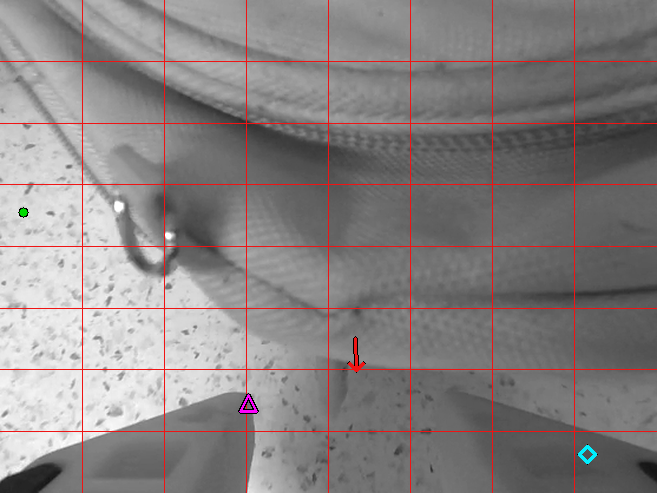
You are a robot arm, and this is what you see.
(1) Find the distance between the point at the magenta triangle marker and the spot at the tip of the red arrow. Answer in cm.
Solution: Roughly 3.8 cm
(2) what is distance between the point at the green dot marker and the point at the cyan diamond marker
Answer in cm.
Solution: Roughly 16.3 cm
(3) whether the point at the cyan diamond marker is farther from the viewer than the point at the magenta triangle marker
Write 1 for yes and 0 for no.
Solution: 0
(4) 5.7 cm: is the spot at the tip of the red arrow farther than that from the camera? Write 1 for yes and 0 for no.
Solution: 1
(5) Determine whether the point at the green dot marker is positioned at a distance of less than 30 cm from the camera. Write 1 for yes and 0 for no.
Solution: 1
